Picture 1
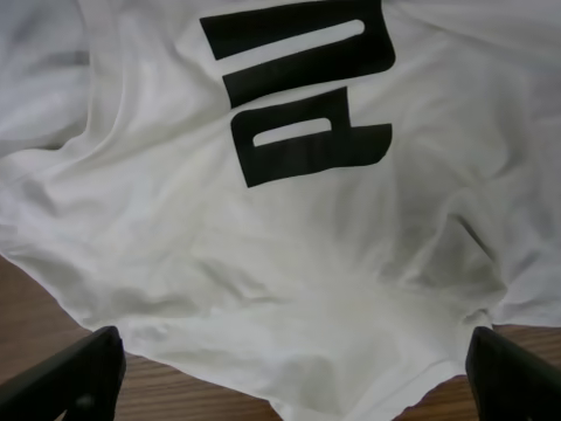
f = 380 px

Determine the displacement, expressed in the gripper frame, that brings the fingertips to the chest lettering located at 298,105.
Right: 0.1 cm / up: 3.4 cm / forward: 13.3 cm.
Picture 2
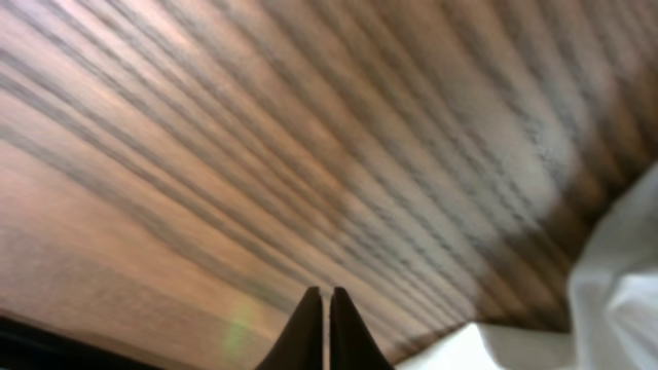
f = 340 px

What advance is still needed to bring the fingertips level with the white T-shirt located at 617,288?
0.7 cm.
